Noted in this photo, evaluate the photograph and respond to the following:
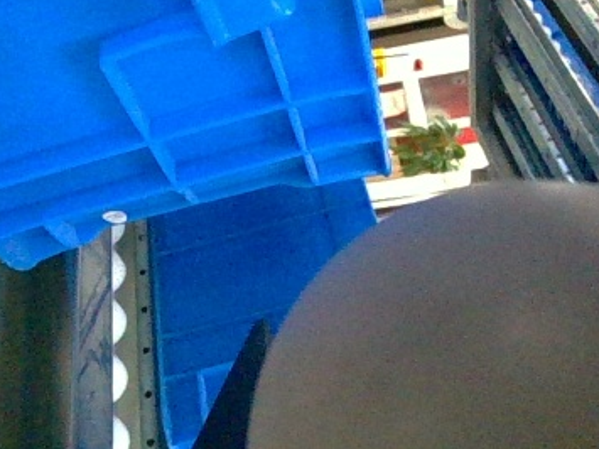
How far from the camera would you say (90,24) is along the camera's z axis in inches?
7.47

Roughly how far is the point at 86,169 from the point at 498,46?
1.116 metres

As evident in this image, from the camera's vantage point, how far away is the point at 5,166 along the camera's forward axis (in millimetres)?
238

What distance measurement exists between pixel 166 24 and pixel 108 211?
0.108 m

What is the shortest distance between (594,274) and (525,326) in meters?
0.018

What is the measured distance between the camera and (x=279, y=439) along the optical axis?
7.2 centimetres

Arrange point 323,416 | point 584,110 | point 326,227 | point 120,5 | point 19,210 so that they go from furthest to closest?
point 584,110 → point 326,227 → point 19,210 → point 120,5 → point 323,416

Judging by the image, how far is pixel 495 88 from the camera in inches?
52.87

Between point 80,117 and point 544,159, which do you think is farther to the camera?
point 544,159

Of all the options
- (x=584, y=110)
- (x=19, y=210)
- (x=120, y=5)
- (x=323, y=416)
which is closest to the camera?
(x=323, y=416)

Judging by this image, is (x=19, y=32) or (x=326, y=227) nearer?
(x=19, y=32)

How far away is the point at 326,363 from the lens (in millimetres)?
71

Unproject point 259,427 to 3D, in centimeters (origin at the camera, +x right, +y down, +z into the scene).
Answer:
(-0.4, 2.2, 7.3)

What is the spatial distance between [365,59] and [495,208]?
0.157 meters

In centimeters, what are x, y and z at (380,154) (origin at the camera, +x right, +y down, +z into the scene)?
(3.1, -2.8, 26.9)

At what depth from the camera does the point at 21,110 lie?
0.717 ft

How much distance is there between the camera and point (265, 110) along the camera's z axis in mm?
231

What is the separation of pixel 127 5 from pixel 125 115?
49mm

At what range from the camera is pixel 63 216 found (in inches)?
10.26

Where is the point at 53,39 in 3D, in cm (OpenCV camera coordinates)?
(-7.3, -5.5, 19.3)

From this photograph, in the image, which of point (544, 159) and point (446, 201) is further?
point (544, 159)

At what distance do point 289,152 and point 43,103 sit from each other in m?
0.089

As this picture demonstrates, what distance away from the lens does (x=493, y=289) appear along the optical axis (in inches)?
3.03
